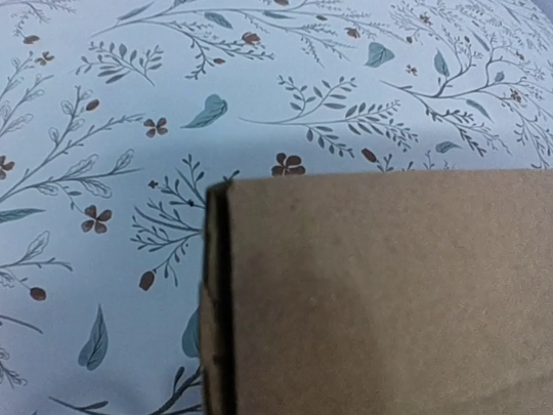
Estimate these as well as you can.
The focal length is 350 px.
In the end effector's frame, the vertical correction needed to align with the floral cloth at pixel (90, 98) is 0.072 m up.
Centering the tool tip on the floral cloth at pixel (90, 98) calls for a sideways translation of 0.084 m to the left.
